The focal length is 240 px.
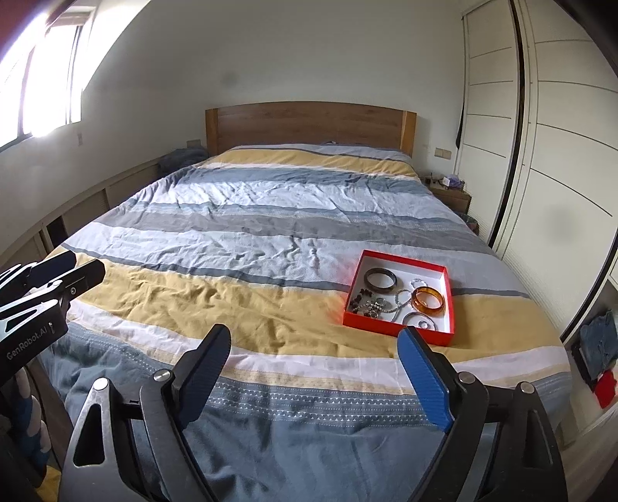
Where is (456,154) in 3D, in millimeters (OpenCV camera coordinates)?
(1340, -1025, 1783)

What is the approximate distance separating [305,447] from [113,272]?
621 mm

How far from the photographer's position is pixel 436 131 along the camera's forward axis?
170.0cm

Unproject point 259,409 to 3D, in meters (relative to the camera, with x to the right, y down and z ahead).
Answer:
(-0.074, 0.197, 0.270)

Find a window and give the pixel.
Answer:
(42, 89)

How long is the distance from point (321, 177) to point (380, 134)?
0.940 m

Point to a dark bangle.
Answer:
[381,278]

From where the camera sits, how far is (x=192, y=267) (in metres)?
0.521

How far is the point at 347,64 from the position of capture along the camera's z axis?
57.69 inches

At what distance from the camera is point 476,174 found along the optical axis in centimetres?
151.4

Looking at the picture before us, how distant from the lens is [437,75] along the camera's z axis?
139.4 centimetres

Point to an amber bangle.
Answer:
(428, 300)

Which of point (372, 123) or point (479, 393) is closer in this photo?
point (479, 393)

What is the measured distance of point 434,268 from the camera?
1.666ft

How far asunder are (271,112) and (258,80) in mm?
354

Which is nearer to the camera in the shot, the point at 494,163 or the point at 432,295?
the point at 432,295

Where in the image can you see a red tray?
(353,289)

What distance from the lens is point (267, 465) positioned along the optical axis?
204 millimetres

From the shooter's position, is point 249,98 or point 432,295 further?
point 249,98

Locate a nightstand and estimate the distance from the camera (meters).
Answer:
(450,192), 1.643 meters

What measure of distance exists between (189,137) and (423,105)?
7.190 ft

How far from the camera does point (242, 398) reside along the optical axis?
0.280 metres
